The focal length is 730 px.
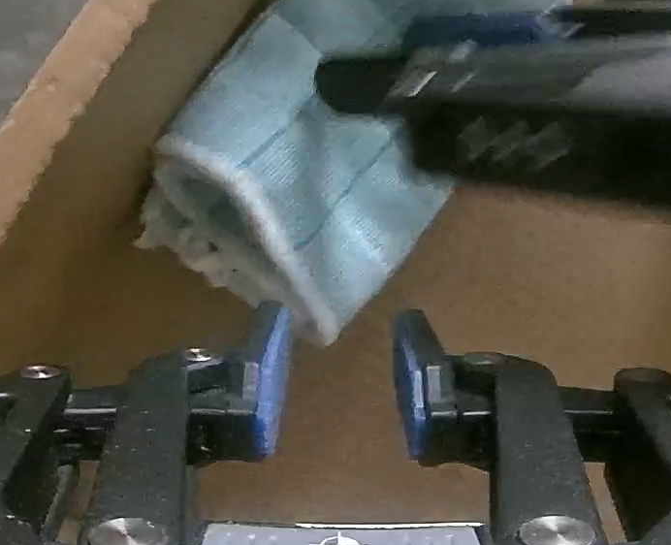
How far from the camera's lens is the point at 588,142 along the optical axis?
112mm

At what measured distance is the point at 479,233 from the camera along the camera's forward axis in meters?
0.240

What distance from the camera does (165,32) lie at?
5.13 inches

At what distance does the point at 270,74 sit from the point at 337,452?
0.120 m

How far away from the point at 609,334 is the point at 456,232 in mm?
72

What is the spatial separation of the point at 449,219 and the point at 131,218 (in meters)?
0.102

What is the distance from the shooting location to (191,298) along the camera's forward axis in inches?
8.63

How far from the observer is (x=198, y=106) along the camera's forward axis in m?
0.190

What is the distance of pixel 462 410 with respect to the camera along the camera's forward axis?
0.315ft

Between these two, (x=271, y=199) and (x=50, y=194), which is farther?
(x=271, y=199)

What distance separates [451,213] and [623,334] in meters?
0.082

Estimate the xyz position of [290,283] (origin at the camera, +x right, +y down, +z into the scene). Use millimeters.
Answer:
(-12, 3, 193)

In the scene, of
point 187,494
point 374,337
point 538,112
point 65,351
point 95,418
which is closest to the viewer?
point 187,494

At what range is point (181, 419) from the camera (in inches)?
3.32

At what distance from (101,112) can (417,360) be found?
0.069m

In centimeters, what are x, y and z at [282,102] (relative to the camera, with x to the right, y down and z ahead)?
(-1.5, -4.7, 19.9)

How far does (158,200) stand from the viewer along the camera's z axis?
0.683 feet

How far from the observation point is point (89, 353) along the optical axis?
0.212 meters

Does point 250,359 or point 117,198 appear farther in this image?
point 117,198

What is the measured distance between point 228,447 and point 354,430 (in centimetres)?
13.7

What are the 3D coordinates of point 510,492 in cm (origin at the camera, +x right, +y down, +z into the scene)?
(1.7, 2.2, 6.9)

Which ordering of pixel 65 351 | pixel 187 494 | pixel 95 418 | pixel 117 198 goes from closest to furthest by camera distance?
1. pixel 187 494
2. pixel 95 418
3. pixel 117 198
4. pixel 65 351

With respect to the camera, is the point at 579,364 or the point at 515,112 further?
the point at 579,364
